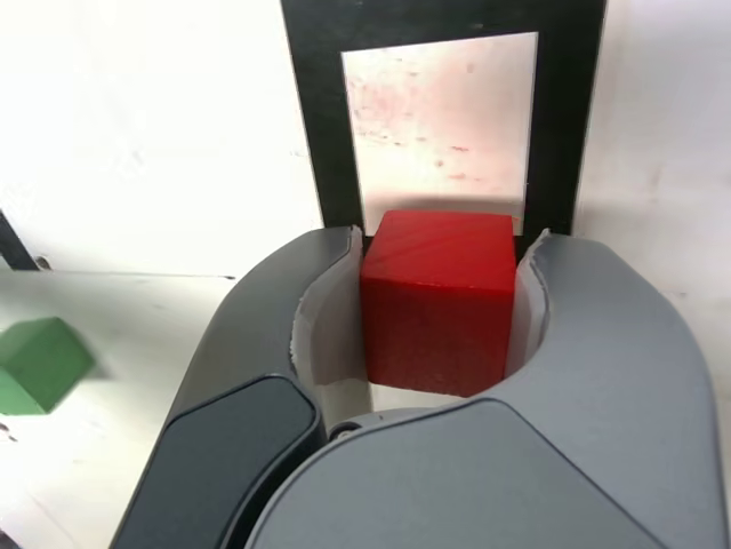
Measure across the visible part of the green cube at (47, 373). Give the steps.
Physical size ≈ 5.4 cm
Endpoints: (47, 318), (47, 413)
Size in the image = 413 − 318 = 95 px
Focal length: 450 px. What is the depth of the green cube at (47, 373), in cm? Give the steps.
Distance from the camera = focal length × physical size / size in the image = 450 × 5.4 / 95 = 25.6 cm
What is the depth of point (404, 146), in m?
0.162
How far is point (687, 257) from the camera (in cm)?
16.3
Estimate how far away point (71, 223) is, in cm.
21.7
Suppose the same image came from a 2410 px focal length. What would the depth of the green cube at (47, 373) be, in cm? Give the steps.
Distance from the camera = focal length × physical size / size in the image = 2410 × 5.4 / 95 = 137.0 cm
